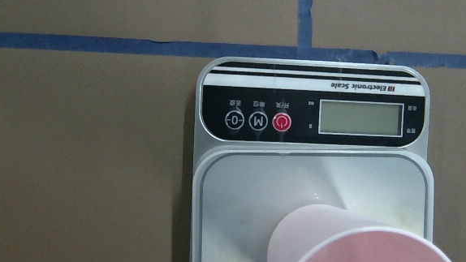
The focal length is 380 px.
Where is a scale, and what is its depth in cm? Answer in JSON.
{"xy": [294, 134], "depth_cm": 23.4}
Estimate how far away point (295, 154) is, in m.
0.222
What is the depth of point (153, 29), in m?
0.245
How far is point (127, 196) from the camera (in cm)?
24.6
